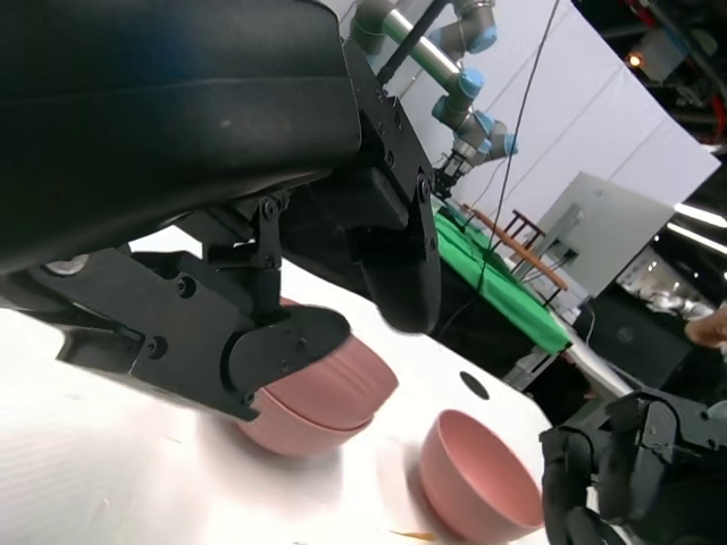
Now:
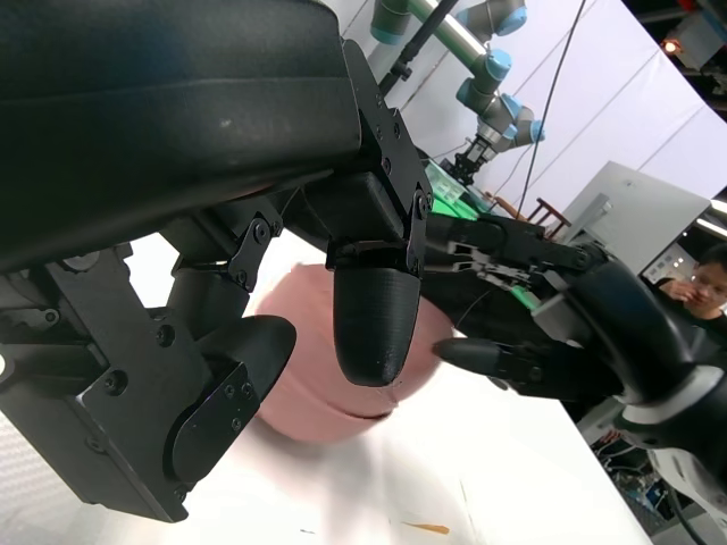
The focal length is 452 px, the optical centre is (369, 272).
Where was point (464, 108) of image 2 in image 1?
[439, 124]
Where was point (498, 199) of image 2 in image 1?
[475, 211]
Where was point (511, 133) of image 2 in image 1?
[486, 147]
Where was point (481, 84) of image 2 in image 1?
[455, 101]
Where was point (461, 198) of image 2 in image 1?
[439, 212]
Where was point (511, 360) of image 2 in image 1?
moved
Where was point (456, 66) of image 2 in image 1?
[430, 84]
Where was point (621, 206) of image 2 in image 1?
[593, 215]
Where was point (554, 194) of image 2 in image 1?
[529, 206]
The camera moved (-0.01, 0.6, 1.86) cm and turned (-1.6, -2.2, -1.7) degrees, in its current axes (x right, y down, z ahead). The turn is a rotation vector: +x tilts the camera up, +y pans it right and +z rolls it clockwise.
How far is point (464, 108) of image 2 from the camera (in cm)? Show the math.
Match in image 1: (439, 124)
Lens distortion: small
Without the rotation = (439, 124) rotated by (1.6, 2.2, 1.7) degrees = (462, 111)
Disparity in y = 111 - 108 = 3 px, too small to triangulate
Depth ≈ 183.7 cm
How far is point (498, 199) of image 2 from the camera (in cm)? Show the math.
Match in image 1: (475, 211)
Lens distortion: small
Without the rotation = (475, 211) rotated by (1.6, 2.2, 1.7) degrees = (496, 201)
Disparity in x = 496 - 498 = -2 px, too small to triangulate
Depth ≈ 142.9 cm
